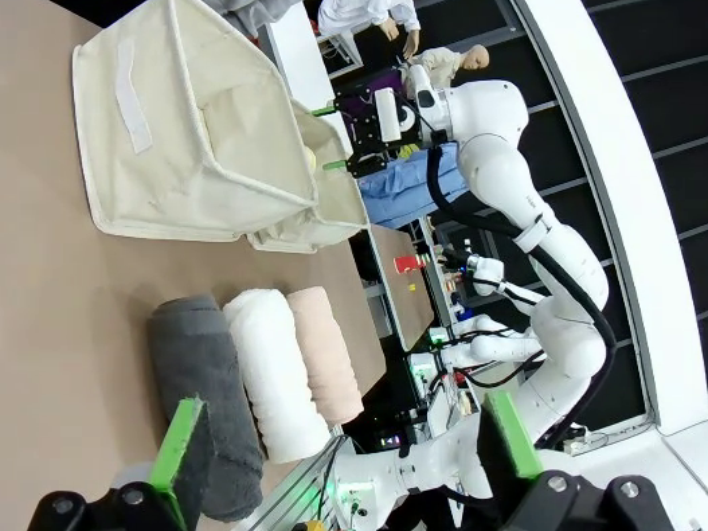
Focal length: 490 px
- From this vantage point, how far off is the spot at pixel <684, 188>, in cm? Tell me briefly.
- About 374 cm.
- What depth does the camera see the spot at pixel <379, 262> at, in cm? Tell me briefly.
- It's 205 cm away.
- Estimate depth: the spot at pixel <697, 440>. Measure in cm. Tell me briefly.
- Its depth is about 343 cm.
- What's the distance to the spot at pixel <513, 4> from the camera position, in cm? Tell me briefly.
- 423 cm, roughly.
